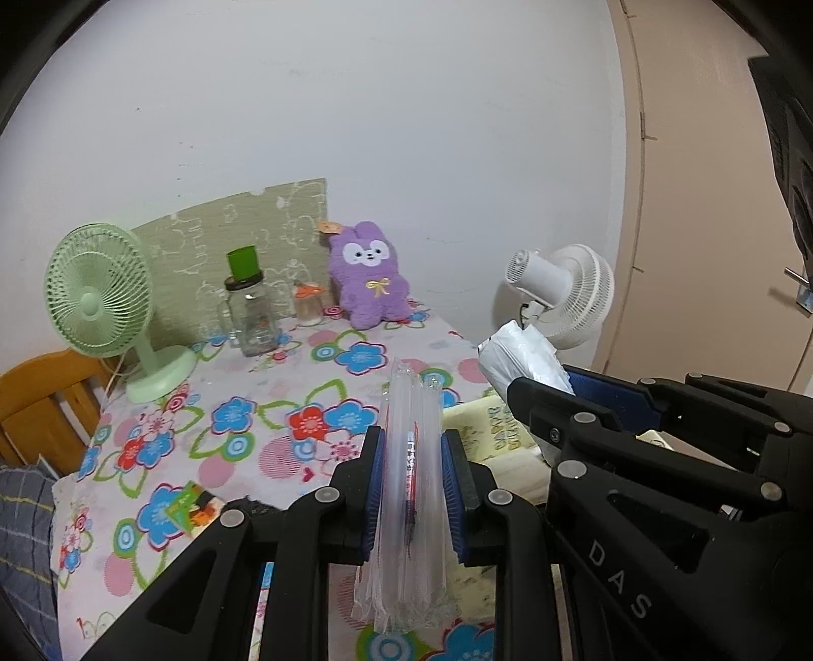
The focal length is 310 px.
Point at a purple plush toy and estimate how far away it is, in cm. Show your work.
Pixel: (374, 295)
Edge pixels: (338, 284), (397, 265)
Span in pixels = sqrt((397 - 338)^2 + (284 - 265)^2) = 62 px
Real span: about 12.0 cm
Distance from the camera = focal length * real span / span in pixels = 310 * 12.0 / 62 = 60.0 cm
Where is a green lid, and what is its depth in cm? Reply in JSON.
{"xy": [244, 265], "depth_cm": 44.7}
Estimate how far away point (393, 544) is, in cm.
9.1
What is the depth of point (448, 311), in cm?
84.1
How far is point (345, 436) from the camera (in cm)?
35.9
